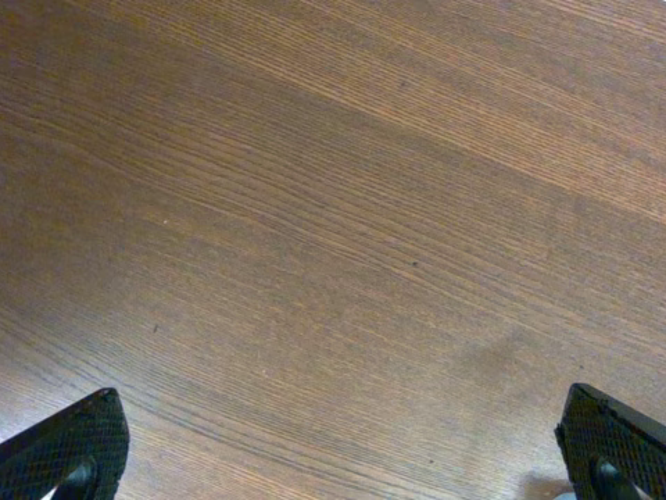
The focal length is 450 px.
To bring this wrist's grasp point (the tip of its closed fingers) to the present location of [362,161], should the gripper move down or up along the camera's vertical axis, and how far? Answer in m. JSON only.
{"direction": "up", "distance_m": 0.099}

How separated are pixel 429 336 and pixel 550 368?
0.093m

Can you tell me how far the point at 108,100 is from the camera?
347mm

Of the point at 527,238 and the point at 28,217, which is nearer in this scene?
the point at 527,238

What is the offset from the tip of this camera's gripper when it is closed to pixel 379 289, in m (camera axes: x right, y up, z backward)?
(0.033, 0.005, -0.240)

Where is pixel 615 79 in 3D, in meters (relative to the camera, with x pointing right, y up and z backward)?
(0.208, 0.125, -0.322)

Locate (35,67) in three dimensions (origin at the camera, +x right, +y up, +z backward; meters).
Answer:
(-0.228, 0.140, -0.350)

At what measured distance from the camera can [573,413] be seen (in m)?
0.089

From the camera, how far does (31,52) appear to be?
13.79 inches

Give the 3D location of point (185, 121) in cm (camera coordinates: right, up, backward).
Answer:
(-11.1, 9.7, -34.3)

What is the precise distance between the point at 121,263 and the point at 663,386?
0.417 metres

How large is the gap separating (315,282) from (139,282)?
0.441ft

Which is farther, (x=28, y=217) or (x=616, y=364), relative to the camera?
(x=28, y=217)

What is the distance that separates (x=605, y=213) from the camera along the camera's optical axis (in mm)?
324

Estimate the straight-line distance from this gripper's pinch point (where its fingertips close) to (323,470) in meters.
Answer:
0.277

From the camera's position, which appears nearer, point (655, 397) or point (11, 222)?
point (655, 397)

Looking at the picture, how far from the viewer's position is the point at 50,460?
73 mm

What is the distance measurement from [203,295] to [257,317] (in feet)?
0.146

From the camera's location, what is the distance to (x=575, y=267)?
0.326 metres

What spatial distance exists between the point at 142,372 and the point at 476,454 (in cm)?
26.0

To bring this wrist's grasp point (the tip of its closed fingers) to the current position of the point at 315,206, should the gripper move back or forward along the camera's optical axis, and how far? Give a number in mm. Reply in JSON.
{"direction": "forward", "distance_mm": 242}

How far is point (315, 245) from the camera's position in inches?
13.30

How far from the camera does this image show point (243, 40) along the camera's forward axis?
0.340 meters

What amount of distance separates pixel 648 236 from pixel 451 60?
0.641ft

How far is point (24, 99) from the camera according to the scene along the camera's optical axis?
351mm
